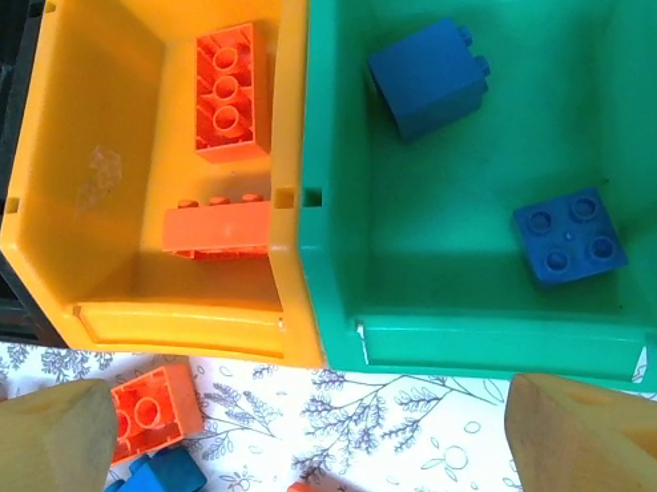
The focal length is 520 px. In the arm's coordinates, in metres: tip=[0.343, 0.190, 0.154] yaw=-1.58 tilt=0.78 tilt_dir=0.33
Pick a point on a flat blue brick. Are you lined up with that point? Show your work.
Flat blue brick: at (569, 237)
Where the gripper would land if lowered straight down: (399, 376)
Offset right in the image ≈ 0.066 m
Offset up in the image ≈ 0.049 m
Image right, in the arm's axes = (cos(yaw), sin(yaw)) = (cos(-1.58), sin(-1.58)) = (-0.009, -1.000)
Image up, in the arm's axes = (-sin(yaw), cos(yaw)) = (1.000, -0.009)
Move = offset right * image right + offset up * image up = 0.066 * (-0.009, -1.000) + 0.049 * (1.000, -0.009) = (0.048, -0.066) m
Goal = tip + move = (0.343, 0.190) + (0.048, -0.066) = (0.391, 0.124) m
Distance to move = sqrt(0.048^2 + (-0.066)^2) = 0.082 m
Lined up (within 0.02 m)? 0.082 >= 0.02, so no
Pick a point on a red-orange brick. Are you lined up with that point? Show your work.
Red-orange brick: at (228, 84)
Where the gripper would land if lowered straight down: (399, 376)
Offset right in the image ≈ -0.076 m
Offset up in the image ≈ 0.136 m
Image right, in the arm's axes = (cos(yaw), sin(yaw)) = (cos(-1.58), sin(-1.58)) = (-0.009, -1.000)
Image up, in the arm's axes = (-sin(yaw), cos(yaw)) = (1.000, -0.009)
Move = offset right * image right + offset up * image up = -0.076 * (-0.009, -1.000) + 0.136 * (1.000, -0.009) = (0.137, 0.075) m
Goal = tip + move = (0.343, 0.190) + (0.137, 0.075) = (0.480, 0.265) m
Distance to move = sqrt(0.137^2 + 0.075^2) = 0.156 m
Lined up (within 0.02 m)? 0.156 >= 0.02, so no
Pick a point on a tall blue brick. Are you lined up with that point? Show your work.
Tall blue brick: at (427, 77)
Where the gripper would land if lowered straight down: (399, 376)
Offset right in the image ≈ 0.020 m
Offset up in the image ≈ 0.115 m
Image right, in the arm's axes = (cos(yaw), sin(yaw)) = (cos(-1.58), sin(-1.58)) = (-0.009, -1.000)
Image up, in the arm's axes = (-sin(yaw), cos(yaw)) = (1.000, -0.009)
Move = offset right * image right + offset up * image up = 0.020 * (-0.009, -1.000) + 0.115 * (1.000, -0.009) = (0.115, -0.021) m
Goal = tip + move = (0.343, 0.190) + (0.115, -0.021) = (0.458, 0.169) m
Distance to move = sqrt(0.115^2 + (-0.021)^2) = 0.117 m
Lined up (within 0.02 m)? 0.117 >= 0.02, so no
